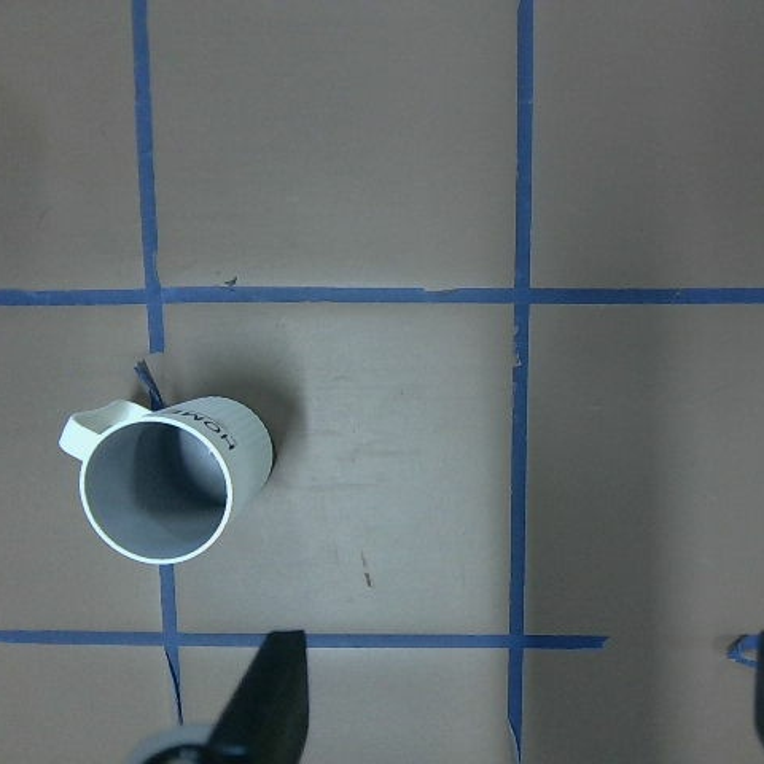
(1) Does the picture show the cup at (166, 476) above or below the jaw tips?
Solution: above
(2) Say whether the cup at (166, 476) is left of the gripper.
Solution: yes
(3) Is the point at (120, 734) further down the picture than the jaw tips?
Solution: yes
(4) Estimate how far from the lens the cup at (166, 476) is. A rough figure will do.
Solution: 49 cm
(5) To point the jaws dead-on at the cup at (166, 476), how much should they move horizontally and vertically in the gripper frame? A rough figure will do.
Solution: 21 cm to the left, then 4 cm down
